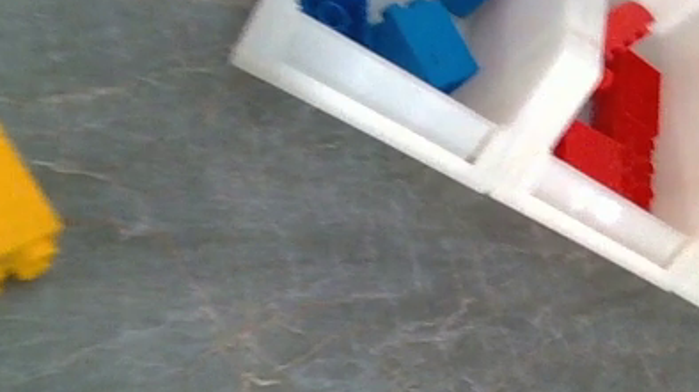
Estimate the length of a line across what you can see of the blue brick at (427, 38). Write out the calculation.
Actual span ≈ 4.8 cm
Endpoints: (383, 12), (476, 68)
Apparent span = √((476 − 383)² + (68 − 12)²) = 109 px
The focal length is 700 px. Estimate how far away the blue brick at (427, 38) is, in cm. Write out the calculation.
Distance from the camera = focal length × actual span ÷ apparent span = 700 × 4.8 ÷ 109 = 30.8 cm
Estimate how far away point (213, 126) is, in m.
0.273
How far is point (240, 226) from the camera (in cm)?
26.6
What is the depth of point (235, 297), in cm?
25.7
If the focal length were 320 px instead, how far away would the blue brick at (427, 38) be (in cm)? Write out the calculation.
Distance from the camera = focal length × actual span ÷ apparent span = 320 × 4.8 ÷ 109 = 14.1 cm
